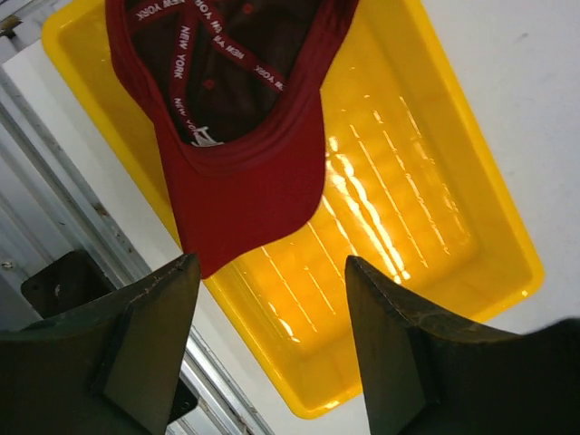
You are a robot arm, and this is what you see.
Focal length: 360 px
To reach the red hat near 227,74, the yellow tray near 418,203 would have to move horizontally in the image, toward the left.
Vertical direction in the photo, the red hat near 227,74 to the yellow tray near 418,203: down.
